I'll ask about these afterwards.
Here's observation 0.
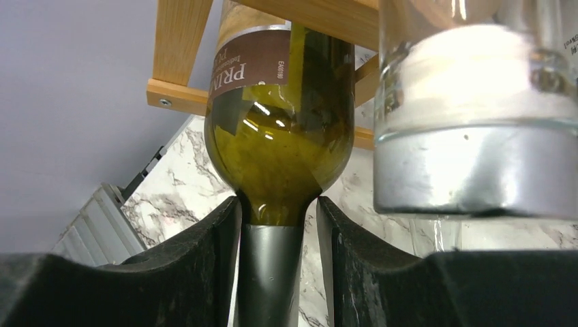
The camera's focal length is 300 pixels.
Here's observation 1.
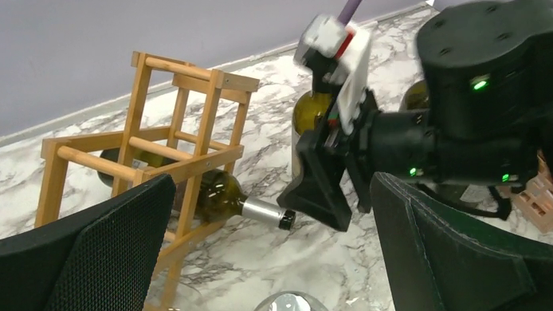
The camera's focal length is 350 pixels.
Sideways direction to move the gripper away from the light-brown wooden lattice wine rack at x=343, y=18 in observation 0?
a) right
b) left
b)
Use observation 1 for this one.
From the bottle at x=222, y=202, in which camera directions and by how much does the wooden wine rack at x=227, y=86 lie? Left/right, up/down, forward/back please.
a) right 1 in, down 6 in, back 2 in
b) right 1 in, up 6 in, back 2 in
b)
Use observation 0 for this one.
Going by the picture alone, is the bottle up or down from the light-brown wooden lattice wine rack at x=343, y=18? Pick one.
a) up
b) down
b)
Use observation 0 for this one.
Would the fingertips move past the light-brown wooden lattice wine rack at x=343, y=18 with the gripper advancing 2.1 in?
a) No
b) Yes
b)
